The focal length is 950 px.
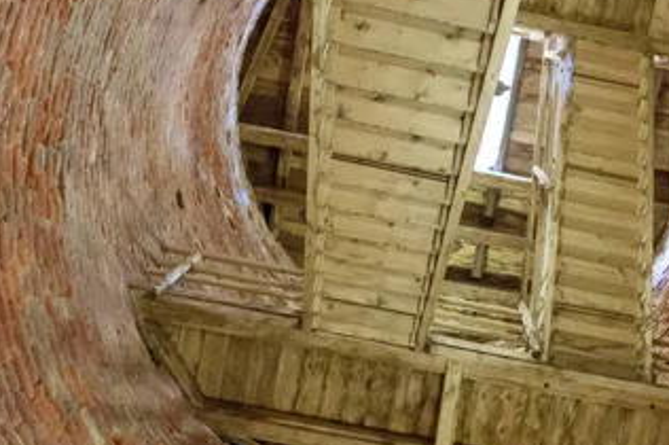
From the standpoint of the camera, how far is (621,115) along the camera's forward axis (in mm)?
7307

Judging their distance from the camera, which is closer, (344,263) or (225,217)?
(344,263)

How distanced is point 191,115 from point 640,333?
4.21 metres

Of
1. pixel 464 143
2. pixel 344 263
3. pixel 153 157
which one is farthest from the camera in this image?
pixel 153 157

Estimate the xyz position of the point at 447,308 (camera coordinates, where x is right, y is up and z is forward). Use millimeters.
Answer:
(951, -719, 7939)

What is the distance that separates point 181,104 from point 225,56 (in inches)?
53.2

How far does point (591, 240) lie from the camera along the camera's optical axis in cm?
680

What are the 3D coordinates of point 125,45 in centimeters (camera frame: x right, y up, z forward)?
(-126, 108, 597)

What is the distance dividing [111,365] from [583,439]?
3145 mm

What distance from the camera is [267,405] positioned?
6625mm

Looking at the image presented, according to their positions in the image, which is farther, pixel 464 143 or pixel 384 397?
pixel 384 397

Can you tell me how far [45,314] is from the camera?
195 inches

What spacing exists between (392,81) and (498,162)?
318 inches

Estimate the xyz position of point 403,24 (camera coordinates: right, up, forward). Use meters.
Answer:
(0.32, 0.93, 4.43)

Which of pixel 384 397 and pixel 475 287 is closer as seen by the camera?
pixel 384 397

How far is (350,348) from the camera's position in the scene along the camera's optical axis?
6242 millimetres

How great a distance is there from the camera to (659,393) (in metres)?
6.17

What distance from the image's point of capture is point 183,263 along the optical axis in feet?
22.5

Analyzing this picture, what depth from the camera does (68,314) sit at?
523 centimetres

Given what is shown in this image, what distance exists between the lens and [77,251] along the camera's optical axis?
5.52 m

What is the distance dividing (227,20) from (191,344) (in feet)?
11.3

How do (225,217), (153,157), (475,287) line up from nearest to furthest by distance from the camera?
1. (153,157)
2. (225,217)
3. (475,287)

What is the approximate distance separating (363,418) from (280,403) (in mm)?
573
